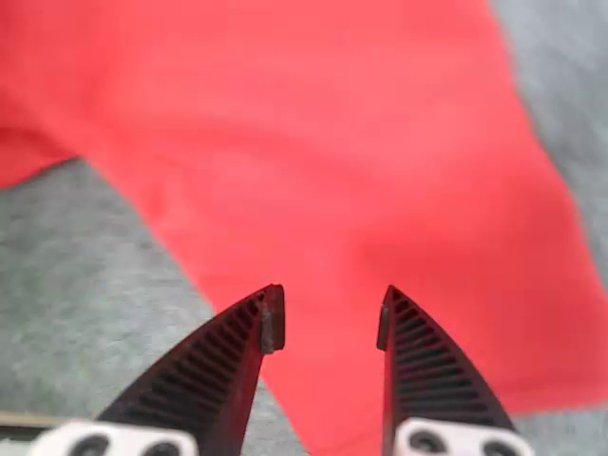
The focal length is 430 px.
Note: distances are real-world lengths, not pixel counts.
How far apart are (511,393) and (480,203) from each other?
0.343ft

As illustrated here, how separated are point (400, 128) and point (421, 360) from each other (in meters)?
0.10

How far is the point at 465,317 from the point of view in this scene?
0.645 ft

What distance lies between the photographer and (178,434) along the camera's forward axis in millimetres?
72

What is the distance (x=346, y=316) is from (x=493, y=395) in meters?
0.11

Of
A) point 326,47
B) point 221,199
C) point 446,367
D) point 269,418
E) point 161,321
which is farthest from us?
point 269,418

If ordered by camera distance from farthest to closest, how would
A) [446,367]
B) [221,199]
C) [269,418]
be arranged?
[269,418] → [221,199] → [446,367]

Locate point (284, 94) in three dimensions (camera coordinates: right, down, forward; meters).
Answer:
(-0.011, -0.049, 0.157)

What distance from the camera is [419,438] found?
0.239 feet

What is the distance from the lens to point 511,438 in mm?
73

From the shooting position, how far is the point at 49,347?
20.0cm

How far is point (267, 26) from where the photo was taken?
14.8cm

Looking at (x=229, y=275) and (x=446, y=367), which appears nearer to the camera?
(x=446, y=367)

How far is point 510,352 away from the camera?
20.4 centimetres

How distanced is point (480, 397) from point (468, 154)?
0.11 metres

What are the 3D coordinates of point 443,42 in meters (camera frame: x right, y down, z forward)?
(0.046, -0.065, 0.151)

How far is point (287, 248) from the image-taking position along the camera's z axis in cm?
18.2

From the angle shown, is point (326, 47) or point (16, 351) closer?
point (326, 47)

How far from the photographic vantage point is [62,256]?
0.596 ft

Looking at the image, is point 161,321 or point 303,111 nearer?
point 303,111

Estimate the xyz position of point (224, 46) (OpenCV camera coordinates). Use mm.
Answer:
(-31, -64, 151)

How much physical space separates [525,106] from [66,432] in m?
0.17

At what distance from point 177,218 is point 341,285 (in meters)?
0.08
